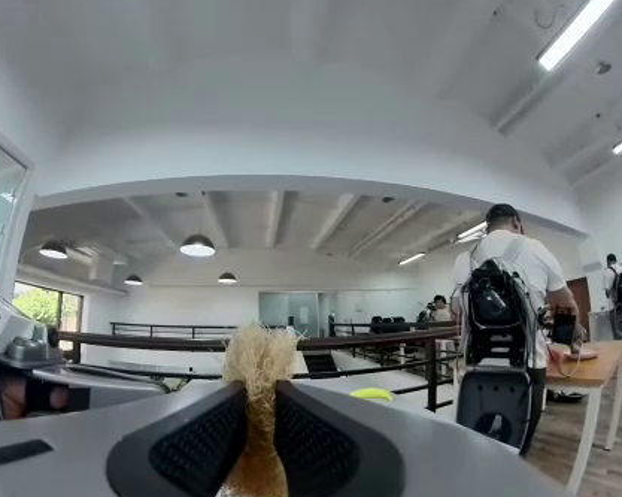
Question: Okay, the surface at (x=282, y=320) versus the surface at (x=81, y=173): which one's closer to the camera?
Answer: The surface at (x=81, y=173) is closest.

Question: I need to know which is nearer the camera, the surface at (x=270, y=117) or the surface at (x=217, y=269).
Answer: That's the surface at (x=270, y=117).

Question: depth check: the surface at (x=112, y=257) beyond the surface at (x=306, y=127)? True or false?
Answer: true

Question: How far is the surface at (x=221, y=96) from me, looking through this camera?
Answer: The depth is 182 cm.

Question: distance from the surface at (x=112, y=257) to the surface at (x=282, y=320)?
Answer: Straight line: 476 cm.

